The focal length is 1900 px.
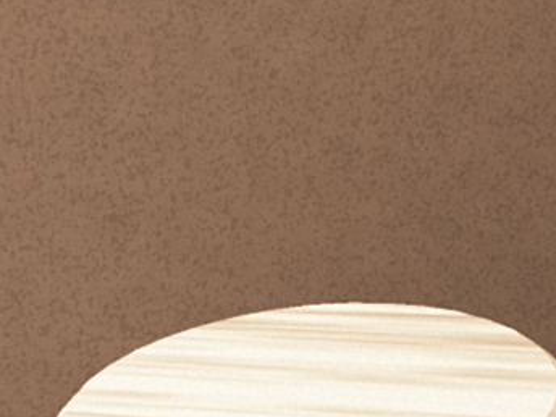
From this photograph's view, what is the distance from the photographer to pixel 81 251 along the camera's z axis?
1.171ft

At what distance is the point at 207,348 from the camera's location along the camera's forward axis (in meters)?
0.25

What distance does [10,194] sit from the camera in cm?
34.7

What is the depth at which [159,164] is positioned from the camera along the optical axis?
361mm

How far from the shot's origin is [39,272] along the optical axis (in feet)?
1.16

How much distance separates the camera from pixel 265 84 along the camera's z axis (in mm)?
368

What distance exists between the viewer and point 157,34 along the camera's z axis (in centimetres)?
35.5
